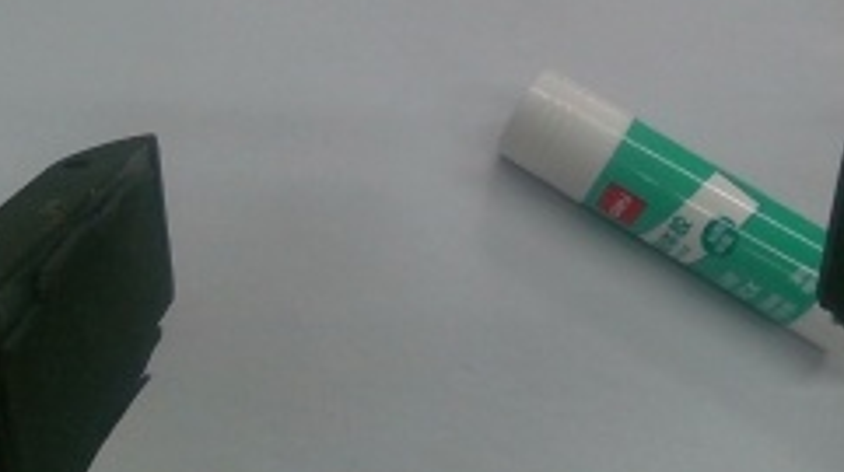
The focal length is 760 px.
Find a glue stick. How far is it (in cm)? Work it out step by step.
Position in the image: (572, 138)
Endpoints: (667, 253), (718, 169)
Apparent size = √((718 − 667)² + (253 − 169)²) = 98 px
Physical size ≈ 2.3 cm
Distance from the camera = focal length × physical size ÷ apparent size = 760 × 2.3 ÷ 98 = 17.8 cm
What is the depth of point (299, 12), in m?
0.23
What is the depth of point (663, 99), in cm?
23.3
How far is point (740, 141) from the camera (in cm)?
22.8
